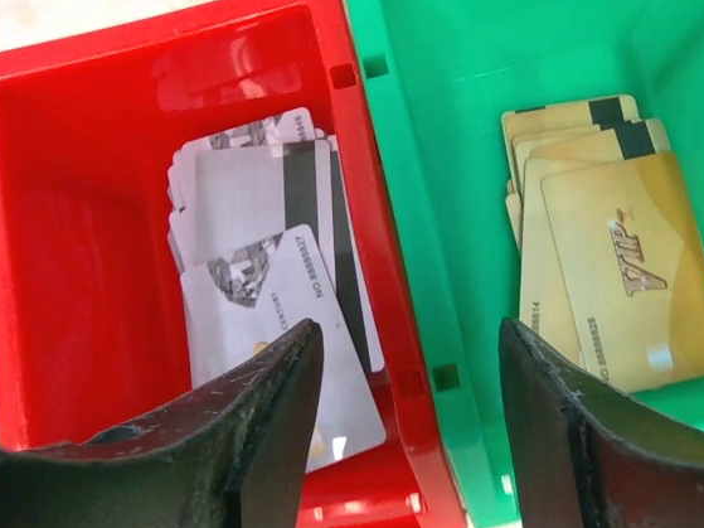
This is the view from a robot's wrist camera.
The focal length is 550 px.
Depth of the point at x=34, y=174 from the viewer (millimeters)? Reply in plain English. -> Relative to the camera, the point at x=34, y=174 sits at a depth of 187 mm.
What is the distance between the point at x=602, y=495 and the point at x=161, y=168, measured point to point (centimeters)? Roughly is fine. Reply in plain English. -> Straight-line distance, the point at x=602, y=495 to the point at x=161, y=168: 21 cm.
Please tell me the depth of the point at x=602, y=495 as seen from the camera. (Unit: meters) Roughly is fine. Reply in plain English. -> From the lens, the point at x=602, y=495 is about 0.06 m away.
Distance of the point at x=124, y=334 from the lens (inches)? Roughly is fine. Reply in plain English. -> The distance between the lens and the point at x=124, y=334 is 8 in.
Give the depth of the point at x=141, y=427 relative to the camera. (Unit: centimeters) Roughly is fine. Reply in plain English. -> Measured from the camera, the point at x=141, y=427 is 8 cm away.
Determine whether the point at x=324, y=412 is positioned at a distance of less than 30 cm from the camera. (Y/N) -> Y
